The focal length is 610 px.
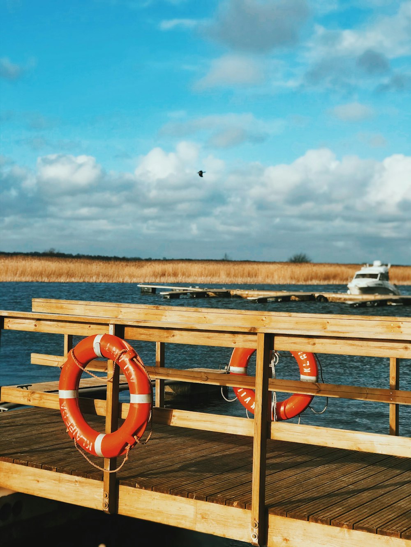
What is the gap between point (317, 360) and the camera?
5.58m

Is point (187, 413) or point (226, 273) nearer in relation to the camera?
point (187, 413)

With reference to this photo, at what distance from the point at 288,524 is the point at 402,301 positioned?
100ft

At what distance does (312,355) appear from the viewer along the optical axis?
5.27m

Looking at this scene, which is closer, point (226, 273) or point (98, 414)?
point (98, 414)

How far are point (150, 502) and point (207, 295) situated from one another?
28.9m

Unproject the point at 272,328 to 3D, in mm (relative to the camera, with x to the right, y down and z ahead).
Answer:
(358, 295, 3291)

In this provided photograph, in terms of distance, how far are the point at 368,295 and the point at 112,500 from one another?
30.2 metres

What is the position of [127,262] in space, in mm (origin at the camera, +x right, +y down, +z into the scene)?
(-5735, -813, 45031)

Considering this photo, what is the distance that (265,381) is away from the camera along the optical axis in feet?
11.0

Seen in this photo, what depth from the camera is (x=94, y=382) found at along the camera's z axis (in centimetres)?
802

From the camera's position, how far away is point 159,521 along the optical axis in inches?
145

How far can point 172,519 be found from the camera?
3635 millimetres

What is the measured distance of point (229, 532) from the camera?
348cm

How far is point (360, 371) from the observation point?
13883mm

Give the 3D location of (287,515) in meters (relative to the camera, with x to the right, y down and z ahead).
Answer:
(0.45, 1.31, 3.32)

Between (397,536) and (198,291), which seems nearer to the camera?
(397,536)

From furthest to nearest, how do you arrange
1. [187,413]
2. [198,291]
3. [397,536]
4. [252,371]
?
[198,291]
[252,371]
[187,413]
[397,536]

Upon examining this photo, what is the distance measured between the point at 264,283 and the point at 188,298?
11754 millimetres

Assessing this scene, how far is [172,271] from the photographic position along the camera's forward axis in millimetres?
42688

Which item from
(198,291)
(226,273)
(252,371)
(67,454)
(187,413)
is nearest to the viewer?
(187,413)

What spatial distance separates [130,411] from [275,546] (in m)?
1.10

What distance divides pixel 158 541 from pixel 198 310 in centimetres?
189
